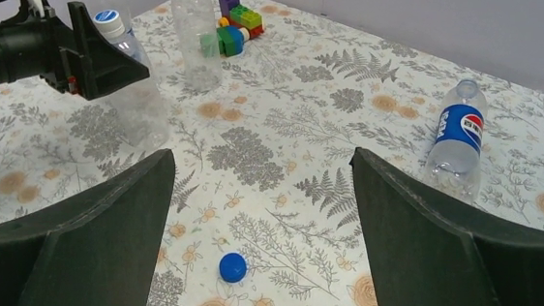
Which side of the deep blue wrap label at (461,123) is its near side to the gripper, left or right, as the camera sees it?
left
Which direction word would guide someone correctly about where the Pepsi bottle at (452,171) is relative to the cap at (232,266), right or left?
right
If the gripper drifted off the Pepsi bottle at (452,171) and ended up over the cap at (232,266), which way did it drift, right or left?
left
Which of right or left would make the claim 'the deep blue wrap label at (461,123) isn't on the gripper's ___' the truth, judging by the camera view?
left
